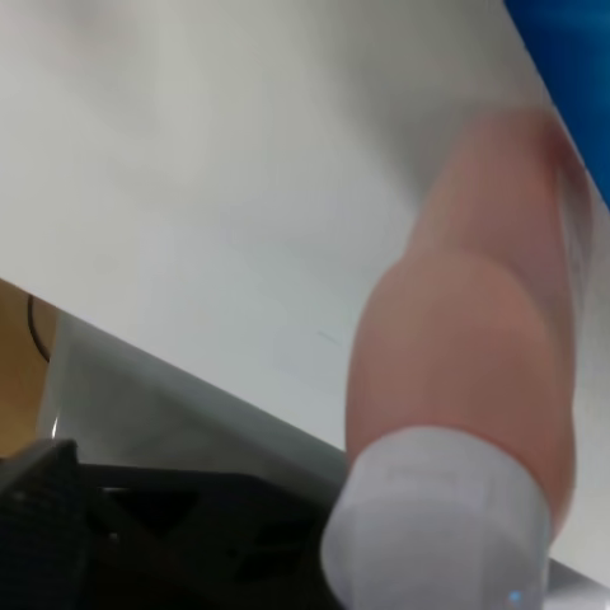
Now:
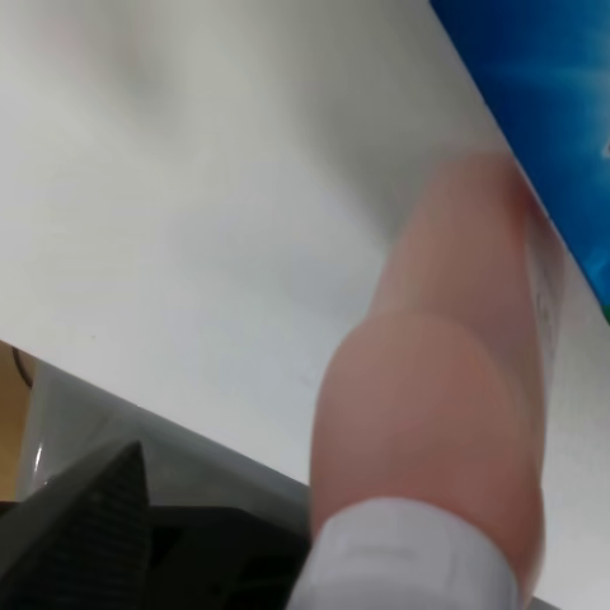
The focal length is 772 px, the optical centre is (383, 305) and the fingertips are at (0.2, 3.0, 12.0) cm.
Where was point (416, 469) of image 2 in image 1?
[453, 399]
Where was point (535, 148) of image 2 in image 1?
[575, 93]
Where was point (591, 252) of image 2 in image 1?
out of view
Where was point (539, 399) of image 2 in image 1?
[570, 342]
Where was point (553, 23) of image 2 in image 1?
out of view
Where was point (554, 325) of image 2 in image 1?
[584, 279]
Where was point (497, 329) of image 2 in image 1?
[531, 270]
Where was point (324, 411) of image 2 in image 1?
[362, 342]
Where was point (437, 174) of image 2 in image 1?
[472, 130]
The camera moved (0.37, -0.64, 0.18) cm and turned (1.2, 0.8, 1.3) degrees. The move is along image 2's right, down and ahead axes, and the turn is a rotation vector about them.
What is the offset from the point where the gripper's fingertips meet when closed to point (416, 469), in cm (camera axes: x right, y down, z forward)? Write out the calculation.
Match in image 1: (453, 399)
Lens distortion: small
With the camera's turn undone = (453, 399) rotated by (-1.2, -0.8, -1.3) degrees = (445, 414)
Shift in y = 414 − 469 = -55 px
Pixels from centre = 414 − 305 = 109 px
Depth = (focal length × move down − pixels from centre × move ahead) ÷ shift = (772 × (-0.64) − 109 × 0.18) ÷ (-55) = (-494.08 − 19.62) ÷ (-55) = -513.7 ÷ (-55) = 9.3 cm
Right of the camera = (x − centre x) × depth ÷ focal length = (416 − 383) × 9.3 ÷ 772 = 0.4 cm
Down from the camera = (y − centre y) × depth ÷ focal length = (469 − 305) × 9.3 ÷ 772 = 2.0 cm
From the fingertips = (right, down, depth) − fingertips = (0.4, 2.0, 9.3) − (0.2, 3.0, 12.0) = (0.2, -1.0, -2.7) cm
Between the fingers? no
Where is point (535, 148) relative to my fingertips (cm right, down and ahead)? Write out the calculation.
Match in image 1: (575, 93)
Lens distortion: small
With the camera's turn undone = (575, 93) rotated by (-1.2, -0.8, -1.3) degrees = (558, 107)
Shift in y = 107 − 148 = -41 px
Pixels from centre = 107 − 305 = -198 px
Depth = (focal length × move down − pixels from centre × move ahead) ÷ shift = (772 × (-0.64) − (-198) × 0.18) ÷ (-41) = (-494.08 − (-35.64)) ÷ (-41) = -458.44 ÷ (-41) = 11.2 cm
Right of the camera = (x − centre x) × depth ÷ focal length = (535 − 383) × 11.2 ÷ 772 = 2.2 cm
Down from the camera = (y − centre y) × depth ÷ focal length = (148 − 305) × 11.2 ÷ 772 = -2.3 cm
From the fingertips = (right, down, depth) − fingertips = (2.2, -2.3, 11.2) − (0.2, 3.0, 12.0) = (2.0, -5.3, -0.8) cm
Between the fingers? no
